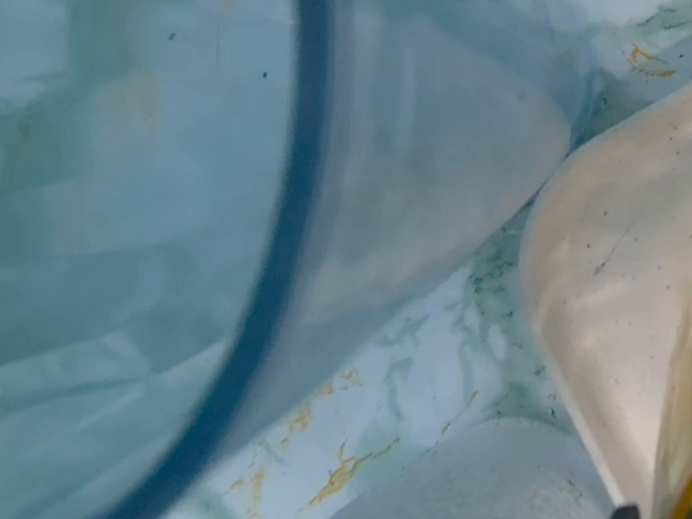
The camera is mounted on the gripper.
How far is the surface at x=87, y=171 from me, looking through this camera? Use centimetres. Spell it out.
Twenty-five centimetres.
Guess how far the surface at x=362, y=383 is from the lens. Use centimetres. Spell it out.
Twenty-two centimetres.
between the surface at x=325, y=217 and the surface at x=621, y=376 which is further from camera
The surface at x=621, y=376.
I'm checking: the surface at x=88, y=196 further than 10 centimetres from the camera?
Yes.
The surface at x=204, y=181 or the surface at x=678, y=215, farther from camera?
The surface at x=204, y=181.
